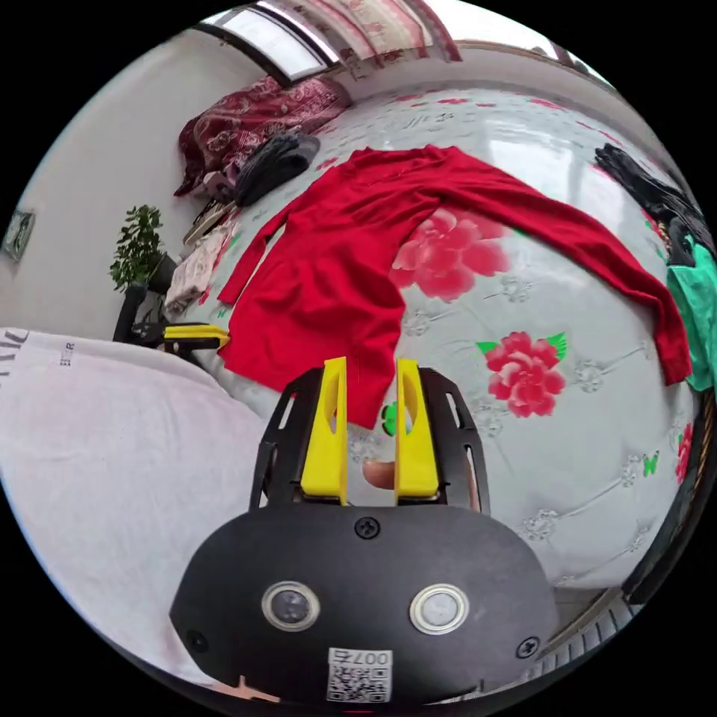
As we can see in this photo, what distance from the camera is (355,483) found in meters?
0.18

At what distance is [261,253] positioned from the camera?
15.08 inches

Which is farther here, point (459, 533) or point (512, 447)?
point (512, 447)

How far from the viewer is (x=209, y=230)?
728mm

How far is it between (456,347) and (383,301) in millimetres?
92

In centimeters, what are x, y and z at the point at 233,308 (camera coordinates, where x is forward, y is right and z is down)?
(38.1, -26.5, -12.3)

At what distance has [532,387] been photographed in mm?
141

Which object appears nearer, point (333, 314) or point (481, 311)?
point (481, 311)

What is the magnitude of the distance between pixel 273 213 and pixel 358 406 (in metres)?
0.57

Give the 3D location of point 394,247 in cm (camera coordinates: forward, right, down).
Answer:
(23.4, 4.2, -14.8)

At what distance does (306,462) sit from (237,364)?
300 mm

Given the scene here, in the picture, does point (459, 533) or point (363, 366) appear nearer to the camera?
point (459, 533)

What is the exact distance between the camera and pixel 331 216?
0.30 metres

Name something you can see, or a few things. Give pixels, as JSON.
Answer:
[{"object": "maroon patterned blanket", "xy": [255, 123]}, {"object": "plant", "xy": [136, 248]}]

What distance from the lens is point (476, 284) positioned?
18.3cm

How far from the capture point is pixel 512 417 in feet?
0.47

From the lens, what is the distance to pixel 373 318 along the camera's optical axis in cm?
21.5

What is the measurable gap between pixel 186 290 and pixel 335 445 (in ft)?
2.37
